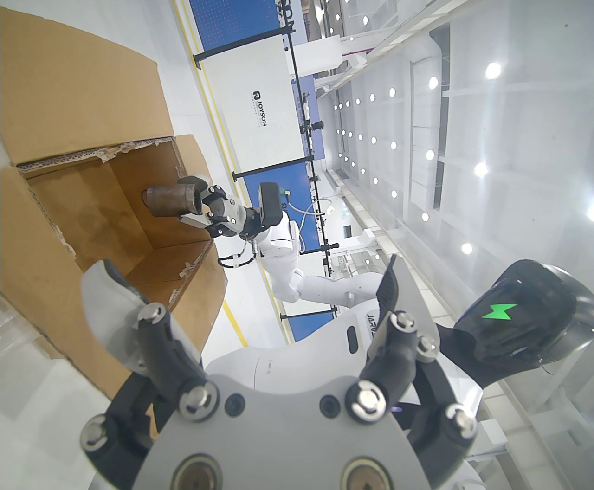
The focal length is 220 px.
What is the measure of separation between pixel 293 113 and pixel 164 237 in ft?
9.057

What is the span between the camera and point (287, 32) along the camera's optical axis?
2266mm

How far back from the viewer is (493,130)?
350.0cm

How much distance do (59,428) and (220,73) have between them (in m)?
3.205

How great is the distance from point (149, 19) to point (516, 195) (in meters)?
5.265

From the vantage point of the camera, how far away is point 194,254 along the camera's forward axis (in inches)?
18.30

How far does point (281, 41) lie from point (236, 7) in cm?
57.2

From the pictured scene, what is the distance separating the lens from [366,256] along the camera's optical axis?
6.881 metres

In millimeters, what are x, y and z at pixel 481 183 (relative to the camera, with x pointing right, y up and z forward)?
(3655, 1220, 3933)

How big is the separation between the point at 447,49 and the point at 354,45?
2.157m

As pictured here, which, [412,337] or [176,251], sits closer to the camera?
[412,337]

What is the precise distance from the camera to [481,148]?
377.2 cm

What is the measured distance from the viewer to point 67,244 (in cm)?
32.7

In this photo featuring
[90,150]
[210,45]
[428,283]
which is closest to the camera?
[90,150]

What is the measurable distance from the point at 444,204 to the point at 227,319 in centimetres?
512.8

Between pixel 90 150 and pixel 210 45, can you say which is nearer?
pixel 90 150

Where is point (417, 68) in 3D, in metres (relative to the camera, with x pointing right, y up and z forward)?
(2.985, 4.034, 4.683)

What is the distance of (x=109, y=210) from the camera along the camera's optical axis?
1.370 ft

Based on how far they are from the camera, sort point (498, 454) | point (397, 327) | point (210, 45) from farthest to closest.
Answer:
point (498, 454) > point (210, 45) > point (397, 327)

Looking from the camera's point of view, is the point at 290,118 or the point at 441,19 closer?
the point at 290,118

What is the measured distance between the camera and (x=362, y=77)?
6560mm

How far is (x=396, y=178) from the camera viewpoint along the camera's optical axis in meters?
6.321

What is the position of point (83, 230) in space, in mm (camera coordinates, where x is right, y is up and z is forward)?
(-337, 31, 358)
